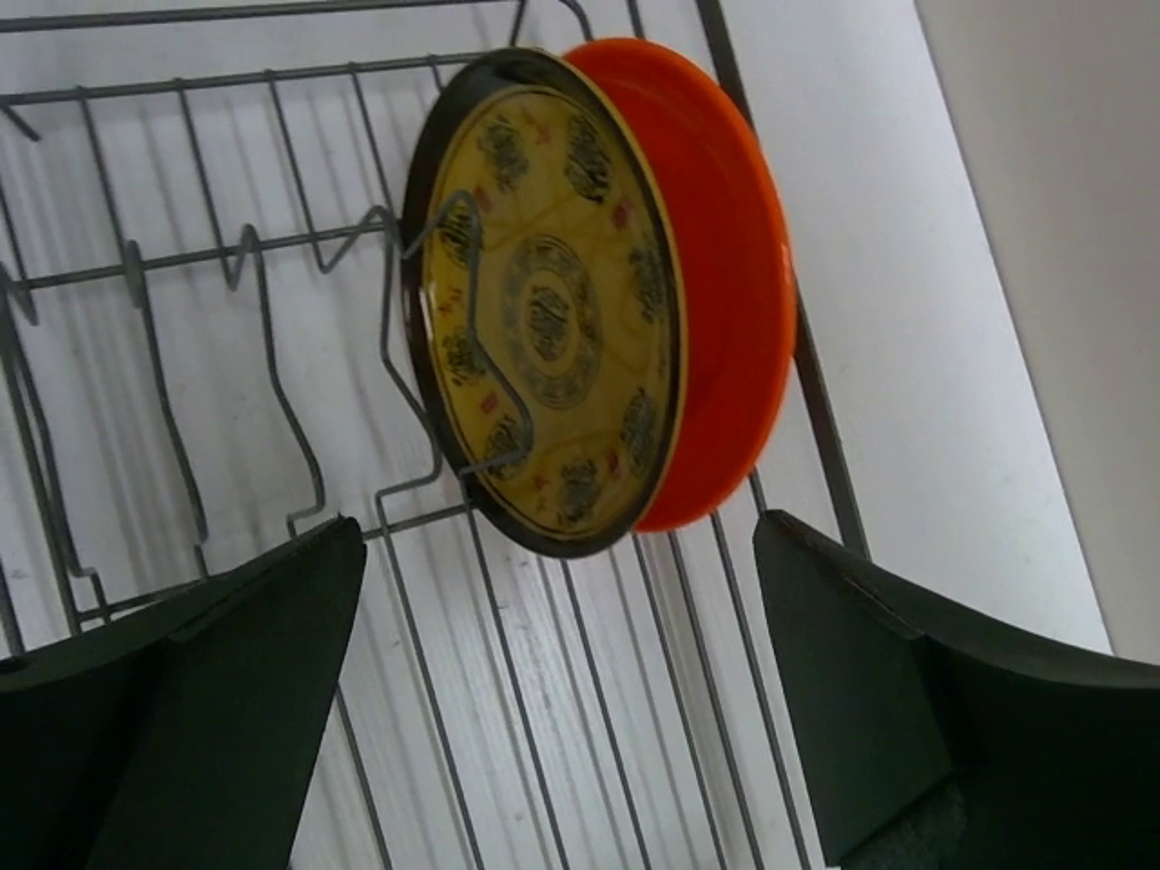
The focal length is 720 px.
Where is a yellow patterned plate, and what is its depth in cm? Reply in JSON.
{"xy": [550, 357], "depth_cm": 23.0}
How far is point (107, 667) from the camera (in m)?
0.07
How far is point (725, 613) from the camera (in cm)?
31.8
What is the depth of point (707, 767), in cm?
31.0
